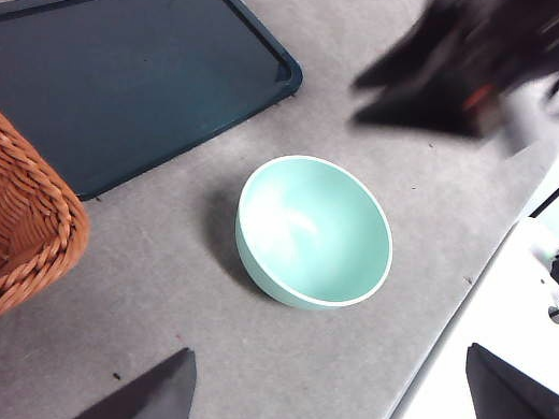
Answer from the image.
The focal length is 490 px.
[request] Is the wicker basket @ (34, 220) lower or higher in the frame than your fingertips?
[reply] Higher
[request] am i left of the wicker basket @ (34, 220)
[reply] No
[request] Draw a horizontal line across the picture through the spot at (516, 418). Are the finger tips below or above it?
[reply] Above
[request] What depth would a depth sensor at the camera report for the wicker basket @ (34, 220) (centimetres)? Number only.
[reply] 26.6
